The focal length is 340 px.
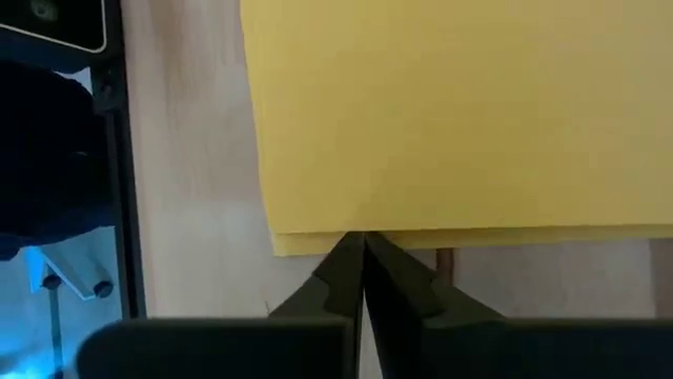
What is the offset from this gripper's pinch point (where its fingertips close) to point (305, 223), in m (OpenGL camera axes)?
(-0.020, 0.008, -0.002)

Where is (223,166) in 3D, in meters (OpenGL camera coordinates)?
(-0.044, 0.009, -0.135)

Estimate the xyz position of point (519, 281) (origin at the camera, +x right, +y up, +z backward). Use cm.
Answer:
(5.1, -2.5, -9.4)

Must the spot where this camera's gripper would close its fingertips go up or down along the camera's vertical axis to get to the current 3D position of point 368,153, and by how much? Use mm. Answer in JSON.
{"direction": "up", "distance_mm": 30}

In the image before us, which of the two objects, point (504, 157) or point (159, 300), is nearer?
point (504, 157)

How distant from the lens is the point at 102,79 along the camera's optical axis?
0.16 meters

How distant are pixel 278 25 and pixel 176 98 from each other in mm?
61

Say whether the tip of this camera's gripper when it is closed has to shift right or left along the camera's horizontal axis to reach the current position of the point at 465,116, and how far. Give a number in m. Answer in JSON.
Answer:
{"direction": "right", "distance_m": 0.026}

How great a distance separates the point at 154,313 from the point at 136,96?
0.326 ft

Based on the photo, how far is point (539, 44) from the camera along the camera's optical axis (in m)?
0.09

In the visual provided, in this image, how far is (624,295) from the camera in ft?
0.28

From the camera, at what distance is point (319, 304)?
0.199ft

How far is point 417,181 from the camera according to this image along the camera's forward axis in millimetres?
99

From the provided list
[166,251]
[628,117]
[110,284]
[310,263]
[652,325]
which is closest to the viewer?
[652,325]

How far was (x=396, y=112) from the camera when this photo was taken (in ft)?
0.33

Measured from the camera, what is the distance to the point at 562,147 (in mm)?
87

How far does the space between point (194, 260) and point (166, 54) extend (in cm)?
8.8

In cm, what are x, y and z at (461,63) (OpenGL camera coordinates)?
(3.5, 3.5, -9.4)

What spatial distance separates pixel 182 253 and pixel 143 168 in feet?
0.14

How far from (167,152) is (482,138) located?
125 mm

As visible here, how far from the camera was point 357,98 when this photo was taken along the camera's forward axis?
103mm

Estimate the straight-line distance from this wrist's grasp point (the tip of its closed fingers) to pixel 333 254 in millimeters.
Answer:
27

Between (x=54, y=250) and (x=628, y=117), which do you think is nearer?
(x=628, y=117)

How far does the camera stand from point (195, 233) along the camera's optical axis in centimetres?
14.3

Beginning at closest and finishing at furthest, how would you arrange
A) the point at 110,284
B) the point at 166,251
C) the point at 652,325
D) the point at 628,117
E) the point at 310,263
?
1. the point at 652,325
2. the point at 628,117
3. the point at 310,263
4. the point at 166,251
5. the point at 110,284

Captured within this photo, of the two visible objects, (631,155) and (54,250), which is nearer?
(631,155)
